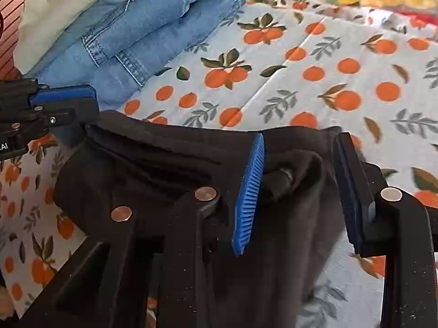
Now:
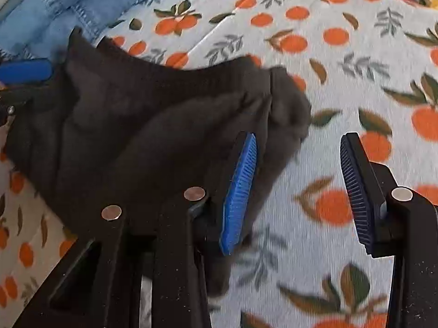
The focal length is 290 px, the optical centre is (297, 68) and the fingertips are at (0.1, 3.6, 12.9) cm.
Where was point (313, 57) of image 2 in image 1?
[367, 115]
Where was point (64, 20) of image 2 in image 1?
[109, 69]
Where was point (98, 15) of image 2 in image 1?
[144, 65]
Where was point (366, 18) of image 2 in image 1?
[416, 69]
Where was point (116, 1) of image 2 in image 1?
[162, 50]
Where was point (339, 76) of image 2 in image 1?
[392, 134]
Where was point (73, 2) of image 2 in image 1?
[117, 52]
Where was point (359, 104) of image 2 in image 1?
[412, 163]
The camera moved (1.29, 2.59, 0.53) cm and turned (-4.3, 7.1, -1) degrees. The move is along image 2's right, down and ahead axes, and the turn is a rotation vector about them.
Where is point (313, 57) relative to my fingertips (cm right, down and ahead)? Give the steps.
In image 1: (367, 115)
Lens distortion: small
Corrected for the turn = (367, 115) rotated by (4.3, -7.1, 1) degrees = (329, 93)
Parallax in y = 93 - 57 = 36 px
Pixels from centre = 93 - 68 = 25 px
Depth = (focal length * move down - pixels from centre * move ahead) / parallax = (290 * 2.59 - 25 * 0.53) / 36 = (751.1 - 13.25) / 36 = 737.85 / 36 = 20.5 cm
Right of the camera = (x - centre x) * depth / focal length = (313 - 297) * 20.5 / 290 = 1.1 cm
Down from the camera = (y - centre y) * depth / focal length = (57 - 68) * 20.5 / 290 = -0.8 cm
Offset = (right, down, depth) - fingertips = (1.1, -0.8, 20.5) - (0.1, 3.6, 12.9) = (1.0, -4.4, 7.6) cm
Between the fingers? no
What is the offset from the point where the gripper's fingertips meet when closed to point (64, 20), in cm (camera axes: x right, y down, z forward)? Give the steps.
In image 1: (109, 69)
Lens distortion: too large to triangulate
Estimated depth: about 19.8 cm
Right of the camera: about -21.4 cm
Down from the camera: about -4.5 cm
Offset = (right, down, depth) - fingertips = (-21.4, -4.5, 19.8) - (0.1, 3.6, 12.9) = (-21.5, -8.1, 6.9) cm
Between the fingers? no
